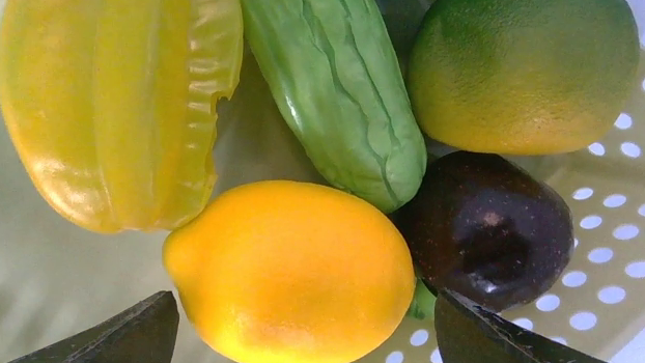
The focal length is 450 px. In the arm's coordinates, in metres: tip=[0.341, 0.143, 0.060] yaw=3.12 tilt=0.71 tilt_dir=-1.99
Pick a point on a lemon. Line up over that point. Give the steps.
Lemon: pixel (288, 261)
Going straight down, the gripper lands at: (304, 298)
Error right in the image ≈ -0.009 m
Error up in the image ≈ 0.018 m
Image right, in the arm's axes = (cos(yaw), sin(yaw)) = (cos(3.12), sin(3.12)) = (-1.000, 0.022)
Image up, in the arm's axes = (-sin(yaw), cos(yaw)) = (-0.022, -1.000)
Move = error right × image right + error up × image up = -0.009 × (-1.000, 0.022) + 0.018 × (-0.022, -1.000) = (0.009, -0.018) m
Target = tip + move = (0.341, 0.143) + (0.009, -0.018) = (0.350, 0.125) m
Length of the move = √(0.009² + (-0.018)²) = 0.02012 m
Lined up before the move (within 0.02 m)? 0.02012 ≥ 0.02, so no
